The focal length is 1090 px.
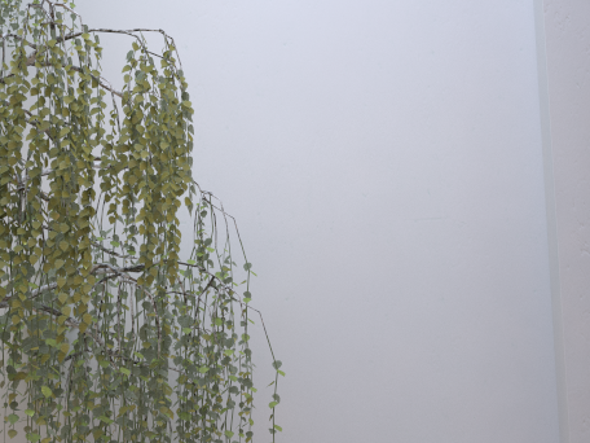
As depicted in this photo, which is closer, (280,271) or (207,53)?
(280,271)

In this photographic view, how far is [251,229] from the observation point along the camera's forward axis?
3713 millimetres

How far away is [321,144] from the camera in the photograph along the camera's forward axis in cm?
379

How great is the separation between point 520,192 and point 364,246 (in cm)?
55

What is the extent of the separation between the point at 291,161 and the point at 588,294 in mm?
1073

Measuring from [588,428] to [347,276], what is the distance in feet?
3.06

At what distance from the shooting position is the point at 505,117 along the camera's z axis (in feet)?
12.4

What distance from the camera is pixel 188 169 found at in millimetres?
2592

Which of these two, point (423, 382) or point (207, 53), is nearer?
point (423, 382)

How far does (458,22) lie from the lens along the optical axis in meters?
3.91

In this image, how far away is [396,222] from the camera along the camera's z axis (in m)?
3.69

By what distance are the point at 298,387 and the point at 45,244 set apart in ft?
3.58

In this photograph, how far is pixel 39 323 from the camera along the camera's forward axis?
266cm

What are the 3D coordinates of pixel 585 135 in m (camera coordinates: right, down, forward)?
(0.91, -0.30, 3.55)

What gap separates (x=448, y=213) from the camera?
3689 mm

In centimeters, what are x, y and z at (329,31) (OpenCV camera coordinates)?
(11, -64, 392)

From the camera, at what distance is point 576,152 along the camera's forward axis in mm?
3530

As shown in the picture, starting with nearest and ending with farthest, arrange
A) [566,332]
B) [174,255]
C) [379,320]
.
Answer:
[174,255] → [566,332] → [379,320]

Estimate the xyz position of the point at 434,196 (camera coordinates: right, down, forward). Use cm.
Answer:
(44, -9, 371)

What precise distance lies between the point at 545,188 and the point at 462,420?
2.74ft

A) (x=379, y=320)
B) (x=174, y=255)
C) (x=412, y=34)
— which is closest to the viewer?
(x=174, y=255)

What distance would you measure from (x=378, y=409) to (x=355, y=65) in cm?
118
